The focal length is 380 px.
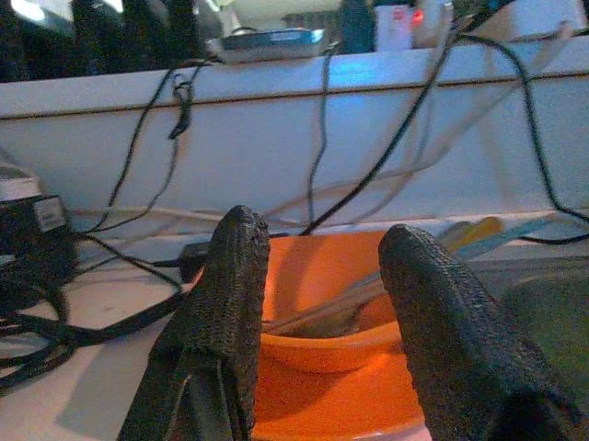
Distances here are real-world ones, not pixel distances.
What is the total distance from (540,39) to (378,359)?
37.2cm

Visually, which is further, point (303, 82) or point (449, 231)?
point (303, 82)

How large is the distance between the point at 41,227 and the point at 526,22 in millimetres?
562

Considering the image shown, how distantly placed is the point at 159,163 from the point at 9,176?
187mm

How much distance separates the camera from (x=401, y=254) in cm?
9.4

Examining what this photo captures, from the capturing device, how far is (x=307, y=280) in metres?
0.342

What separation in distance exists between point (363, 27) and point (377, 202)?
0.737 feet

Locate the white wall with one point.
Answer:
(275,155)

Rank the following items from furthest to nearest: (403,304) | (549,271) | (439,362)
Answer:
(549,271) → (403,304) → (439,362)

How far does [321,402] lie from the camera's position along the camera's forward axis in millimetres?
221

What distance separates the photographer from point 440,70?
1.279 ft

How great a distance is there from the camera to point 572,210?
0.438 meters

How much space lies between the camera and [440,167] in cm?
44.8

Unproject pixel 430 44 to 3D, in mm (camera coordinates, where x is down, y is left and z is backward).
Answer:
(-207, -153, -427)

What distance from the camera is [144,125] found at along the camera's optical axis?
17.29 inches

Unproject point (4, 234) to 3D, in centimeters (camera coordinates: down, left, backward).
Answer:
(1.2, 29.8, -37.5)

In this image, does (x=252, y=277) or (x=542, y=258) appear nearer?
(x=252, y=277)

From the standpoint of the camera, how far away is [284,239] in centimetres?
36.0
